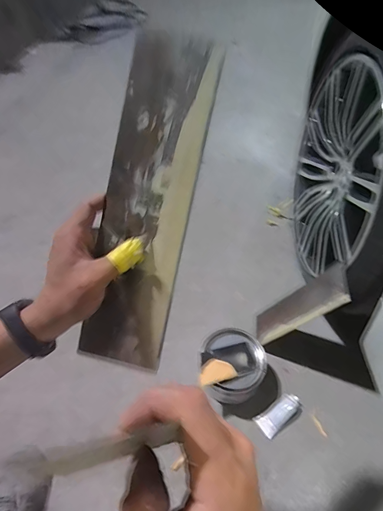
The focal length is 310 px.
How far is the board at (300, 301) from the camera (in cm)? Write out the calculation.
Edges: (256, 339), (346, 279)
Actual size: about 25.7 cm
Apparent size = sqrt((346 - 256)^2 + (339 - 279)^2) = 108 px
Depth = focal length * actual size / apparent size = 310 * 25.7 / 108 = 73.8 cm
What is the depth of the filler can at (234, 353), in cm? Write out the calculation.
Edges: (234, 328), (234, 404)
Actual size: about 18.6 cm
Apparent size = 404 - 328 = 76 px
Depth = focal length * actual size / apparent size = 310 * 18.6 / 76 = 75.9 cm
